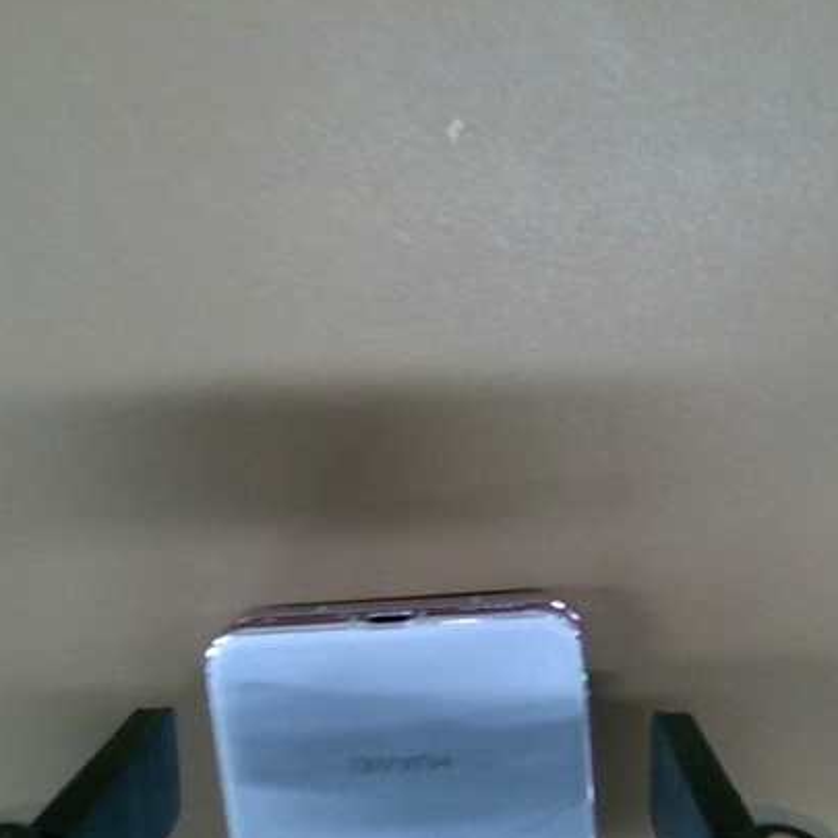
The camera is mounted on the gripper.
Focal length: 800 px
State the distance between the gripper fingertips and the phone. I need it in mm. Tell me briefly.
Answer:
Something like 7mm.
